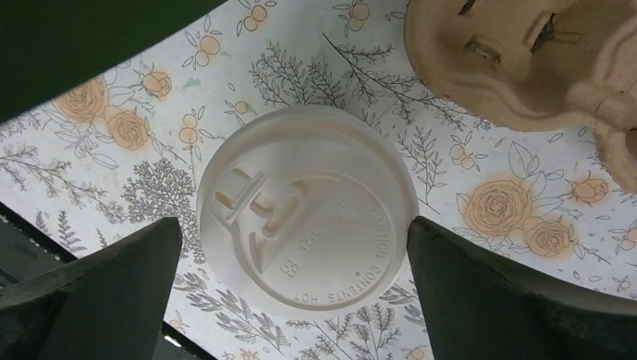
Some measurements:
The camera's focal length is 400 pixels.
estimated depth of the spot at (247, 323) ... 0.310 meters
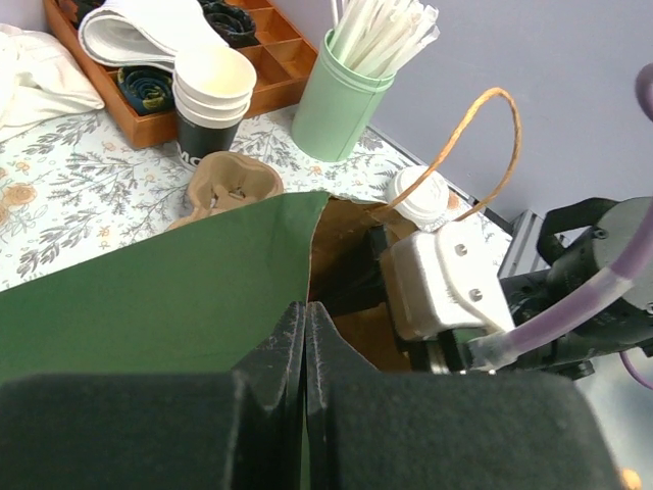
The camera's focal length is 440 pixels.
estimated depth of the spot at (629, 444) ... 0.585 meters
